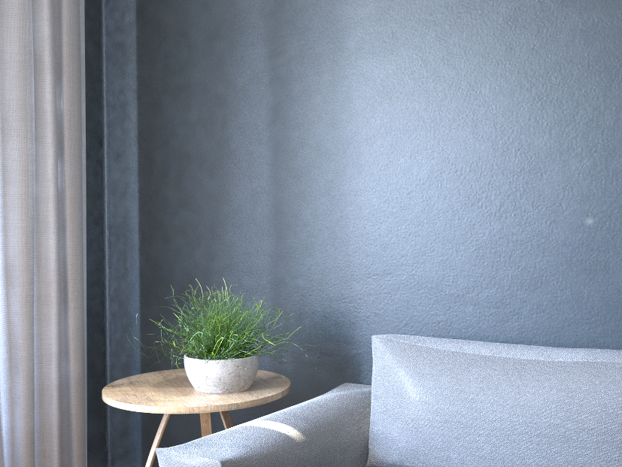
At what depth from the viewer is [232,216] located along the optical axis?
2.57 meters

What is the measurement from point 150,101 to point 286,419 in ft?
5.14

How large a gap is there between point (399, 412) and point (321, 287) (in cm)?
67

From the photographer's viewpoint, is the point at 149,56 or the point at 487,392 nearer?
the point at 487,392

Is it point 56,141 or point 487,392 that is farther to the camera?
point 56,141

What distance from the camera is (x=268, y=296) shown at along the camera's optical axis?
8.14 ft

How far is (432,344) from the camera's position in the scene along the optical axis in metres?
1.86

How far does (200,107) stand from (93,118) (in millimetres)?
532

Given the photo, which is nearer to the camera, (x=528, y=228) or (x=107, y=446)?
(x=528, y=228)

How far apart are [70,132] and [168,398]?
3.63ft

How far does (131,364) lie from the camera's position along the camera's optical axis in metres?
2.83

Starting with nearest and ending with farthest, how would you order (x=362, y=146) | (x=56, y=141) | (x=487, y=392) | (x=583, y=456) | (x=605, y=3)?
(x=583, y=456), (x=487, y=392), (x=605, y=3), (x=362, y=146), (x=56, y=141)

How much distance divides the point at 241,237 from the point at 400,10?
990 millimetres

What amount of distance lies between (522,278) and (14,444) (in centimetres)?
180

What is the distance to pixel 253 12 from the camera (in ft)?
8.28

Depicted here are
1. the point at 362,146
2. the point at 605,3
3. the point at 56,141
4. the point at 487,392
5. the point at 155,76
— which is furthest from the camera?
the point at 155,76

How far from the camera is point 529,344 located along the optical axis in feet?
6.52

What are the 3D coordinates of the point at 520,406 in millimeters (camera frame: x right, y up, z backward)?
(522, -431, -1627)

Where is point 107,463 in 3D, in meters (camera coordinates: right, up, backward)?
(-0.88, -1.00, -2.90)

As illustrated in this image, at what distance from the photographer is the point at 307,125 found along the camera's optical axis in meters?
2.40

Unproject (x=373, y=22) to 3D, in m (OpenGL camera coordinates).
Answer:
(0.21, 0.71, -2.27)

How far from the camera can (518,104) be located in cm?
202

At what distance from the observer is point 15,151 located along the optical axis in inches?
91.4
